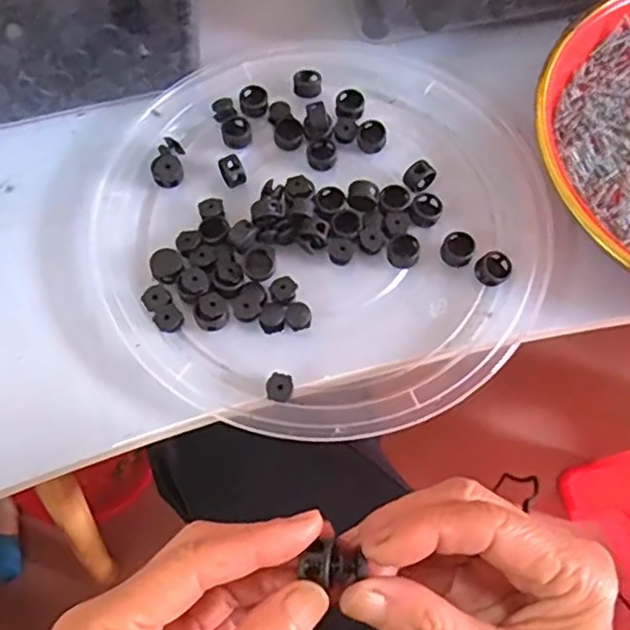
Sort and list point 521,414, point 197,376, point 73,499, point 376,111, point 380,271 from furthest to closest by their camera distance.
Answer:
1. point 521,414
2. point 73,499
3. point 376,111
4. point 380,271
5. point 197,376

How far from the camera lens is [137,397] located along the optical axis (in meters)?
0.308

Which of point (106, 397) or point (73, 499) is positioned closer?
point (106, 397)

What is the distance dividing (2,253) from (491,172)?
27.4 cm

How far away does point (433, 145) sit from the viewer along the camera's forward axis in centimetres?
36.9

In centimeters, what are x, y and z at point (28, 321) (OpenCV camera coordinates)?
(-14.8, 0.3, 32.9)

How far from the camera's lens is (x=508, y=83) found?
0.454 metres

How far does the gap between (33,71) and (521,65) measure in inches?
12.37

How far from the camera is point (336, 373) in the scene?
1.048ft

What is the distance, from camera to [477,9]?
1.238 ft

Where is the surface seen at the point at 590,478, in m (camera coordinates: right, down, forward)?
(0.380, 0.225, 0.873)

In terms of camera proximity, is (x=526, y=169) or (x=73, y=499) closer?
(x=526, y=169)

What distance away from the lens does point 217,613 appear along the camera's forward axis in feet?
0.735

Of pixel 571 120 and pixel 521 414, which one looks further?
pixel 521 414

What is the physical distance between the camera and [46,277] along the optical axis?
0.338 m

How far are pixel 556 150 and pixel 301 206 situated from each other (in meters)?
0.140

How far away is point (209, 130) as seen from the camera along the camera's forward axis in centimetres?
37.2

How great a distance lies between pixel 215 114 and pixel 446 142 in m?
0.137

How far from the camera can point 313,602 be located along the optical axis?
7.84 inches

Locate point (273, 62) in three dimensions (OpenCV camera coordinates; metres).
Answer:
(-0.025, -0.154, 0.385)

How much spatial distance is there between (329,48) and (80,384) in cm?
24.8

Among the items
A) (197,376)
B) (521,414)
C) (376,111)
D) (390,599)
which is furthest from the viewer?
(521,414)

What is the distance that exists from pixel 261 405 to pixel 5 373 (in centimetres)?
13.3
